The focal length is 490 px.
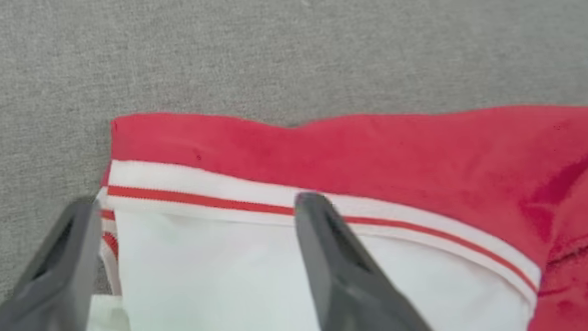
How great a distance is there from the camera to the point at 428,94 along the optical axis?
24.3 cm

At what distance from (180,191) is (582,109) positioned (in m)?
0.19

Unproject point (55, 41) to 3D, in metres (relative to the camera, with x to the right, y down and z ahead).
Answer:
(-0.107, -0.056, 0.206)

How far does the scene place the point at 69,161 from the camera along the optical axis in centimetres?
18.9

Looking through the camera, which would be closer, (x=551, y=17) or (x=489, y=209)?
(x=489, y=209)

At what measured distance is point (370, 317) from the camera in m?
0.08

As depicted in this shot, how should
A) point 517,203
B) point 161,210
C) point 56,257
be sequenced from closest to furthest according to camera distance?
point 56,257
point 161,210
point 517,203

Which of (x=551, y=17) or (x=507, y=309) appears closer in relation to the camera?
(x=507, y=309)

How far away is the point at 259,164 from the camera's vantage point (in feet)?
0.61

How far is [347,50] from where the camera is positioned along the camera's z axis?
0.789 feet

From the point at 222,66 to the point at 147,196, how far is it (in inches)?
3.12

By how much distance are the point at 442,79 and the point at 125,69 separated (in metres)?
0.15

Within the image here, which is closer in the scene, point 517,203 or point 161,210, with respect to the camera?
point 161,210

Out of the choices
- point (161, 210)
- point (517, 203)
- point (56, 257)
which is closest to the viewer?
point (56, 257)

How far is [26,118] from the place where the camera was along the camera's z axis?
0.19m

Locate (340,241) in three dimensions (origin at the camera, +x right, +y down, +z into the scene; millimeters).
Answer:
(8, 14, 93)

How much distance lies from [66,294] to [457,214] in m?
0.15

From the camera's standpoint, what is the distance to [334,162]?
19.7 cm

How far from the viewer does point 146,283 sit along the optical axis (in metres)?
0.16

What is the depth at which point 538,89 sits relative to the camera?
0.855 feet

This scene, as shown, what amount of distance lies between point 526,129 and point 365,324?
0.609 feet

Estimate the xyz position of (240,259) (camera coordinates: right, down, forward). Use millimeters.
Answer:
(-19, 32, 172)

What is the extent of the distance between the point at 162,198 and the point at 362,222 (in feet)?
0.23
